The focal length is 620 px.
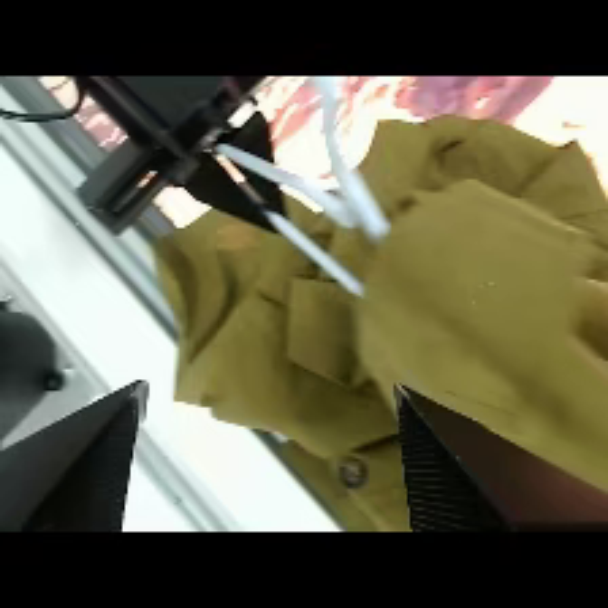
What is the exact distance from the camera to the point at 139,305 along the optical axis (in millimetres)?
589

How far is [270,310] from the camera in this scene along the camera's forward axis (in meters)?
0.501

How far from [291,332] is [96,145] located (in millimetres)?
295

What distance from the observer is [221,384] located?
1.745 ft

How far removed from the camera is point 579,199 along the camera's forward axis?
0.436 meters

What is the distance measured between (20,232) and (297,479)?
38.0 centimetres

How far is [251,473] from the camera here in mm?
543

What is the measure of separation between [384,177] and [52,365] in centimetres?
36.5

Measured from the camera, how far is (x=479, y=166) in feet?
1.463

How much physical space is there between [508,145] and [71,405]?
0.443 meters

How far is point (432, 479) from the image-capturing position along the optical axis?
0.347ft

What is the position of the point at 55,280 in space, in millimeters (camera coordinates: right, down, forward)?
(-209, -56, 625)

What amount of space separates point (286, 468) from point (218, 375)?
98mm

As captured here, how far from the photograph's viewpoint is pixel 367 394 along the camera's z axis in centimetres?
46.9

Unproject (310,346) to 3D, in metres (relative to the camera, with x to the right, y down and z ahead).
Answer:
(0.036, 0.007, 0.473)

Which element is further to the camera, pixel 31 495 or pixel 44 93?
pixel 44 93

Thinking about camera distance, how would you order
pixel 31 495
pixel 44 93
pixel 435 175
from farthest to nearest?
pixel 44 93
pixel 435 175
pixel 31 495

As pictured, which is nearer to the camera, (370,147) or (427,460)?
(427,460)

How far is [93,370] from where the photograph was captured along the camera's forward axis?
1.980ft

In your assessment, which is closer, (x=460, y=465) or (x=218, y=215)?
(x=460, y=465)

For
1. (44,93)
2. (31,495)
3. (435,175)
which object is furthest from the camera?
(44,93)

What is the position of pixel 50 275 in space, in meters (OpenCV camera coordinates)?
(-0.215, -0.061, 0.628)

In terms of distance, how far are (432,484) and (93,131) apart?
0.591 m
